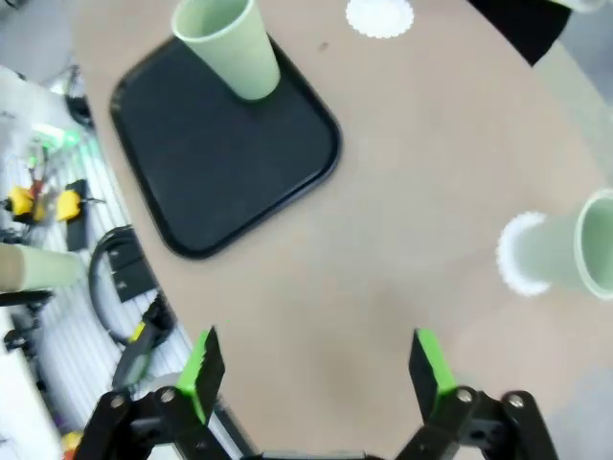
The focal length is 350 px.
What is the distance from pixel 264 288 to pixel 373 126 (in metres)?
0.236

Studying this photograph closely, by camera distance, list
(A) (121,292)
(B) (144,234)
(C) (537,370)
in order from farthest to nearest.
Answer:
1. (A) (121,292)
2. (B) (144,234)
3. (C) (537,370)

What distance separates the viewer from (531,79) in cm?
37.4

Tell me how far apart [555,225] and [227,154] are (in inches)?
15.21

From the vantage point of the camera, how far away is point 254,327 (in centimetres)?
40.7

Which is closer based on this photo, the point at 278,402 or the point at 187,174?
the point at 278,402

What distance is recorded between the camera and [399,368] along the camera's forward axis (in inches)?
14.90

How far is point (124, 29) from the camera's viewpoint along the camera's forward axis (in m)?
0.489

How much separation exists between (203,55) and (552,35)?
61.8 centimetres

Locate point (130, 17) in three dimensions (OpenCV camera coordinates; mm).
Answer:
(-333, -419, 490)

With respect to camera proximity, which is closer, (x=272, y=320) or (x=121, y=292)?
(x=272, y=320)

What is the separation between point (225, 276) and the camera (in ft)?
1.370

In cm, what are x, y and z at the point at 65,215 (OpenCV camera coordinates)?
(-50.8, -5.6, 59.7)

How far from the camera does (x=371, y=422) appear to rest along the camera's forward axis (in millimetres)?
378

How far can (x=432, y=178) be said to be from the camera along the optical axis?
0.388 meters

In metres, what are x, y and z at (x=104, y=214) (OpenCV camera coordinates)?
(-0.417, -0.057, 0.623)

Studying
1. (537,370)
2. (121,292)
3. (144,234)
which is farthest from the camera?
(121,292)

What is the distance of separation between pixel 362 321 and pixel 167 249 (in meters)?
0.265

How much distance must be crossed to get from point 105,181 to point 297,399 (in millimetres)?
568

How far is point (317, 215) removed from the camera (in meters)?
0.406

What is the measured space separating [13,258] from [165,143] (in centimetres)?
34.6

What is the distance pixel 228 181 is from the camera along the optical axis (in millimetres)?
424
